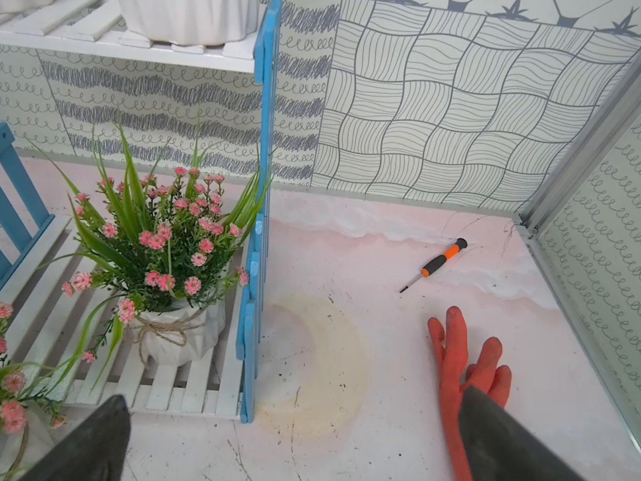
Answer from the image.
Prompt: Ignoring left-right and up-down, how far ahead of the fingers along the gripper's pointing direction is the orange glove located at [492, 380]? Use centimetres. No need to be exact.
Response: 17 centimetres

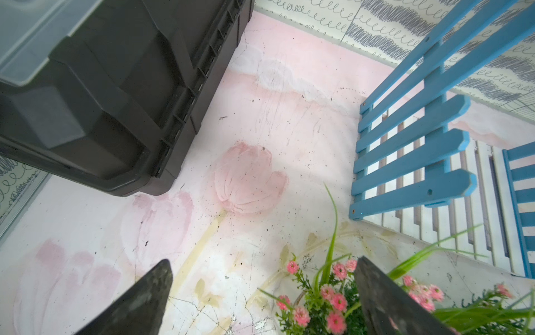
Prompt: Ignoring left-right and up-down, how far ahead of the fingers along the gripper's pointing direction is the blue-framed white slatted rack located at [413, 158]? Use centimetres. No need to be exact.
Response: 11 centimetres

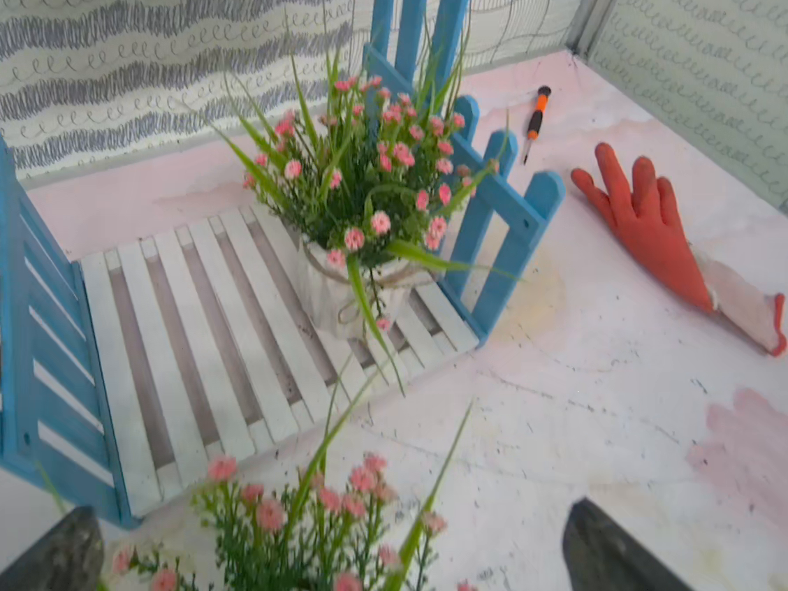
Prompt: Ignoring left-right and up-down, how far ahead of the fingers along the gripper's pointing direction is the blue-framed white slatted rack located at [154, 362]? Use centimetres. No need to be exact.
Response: 22 centimetres

